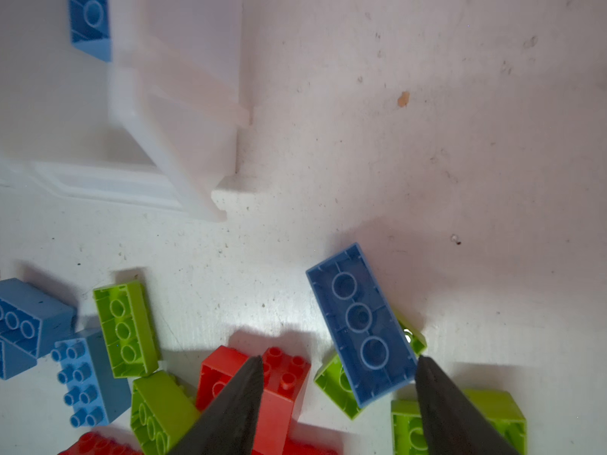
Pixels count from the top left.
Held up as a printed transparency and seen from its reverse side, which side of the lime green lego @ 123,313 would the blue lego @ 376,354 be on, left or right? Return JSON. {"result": "left"}
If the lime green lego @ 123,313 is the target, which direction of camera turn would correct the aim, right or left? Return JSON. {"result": "left"}
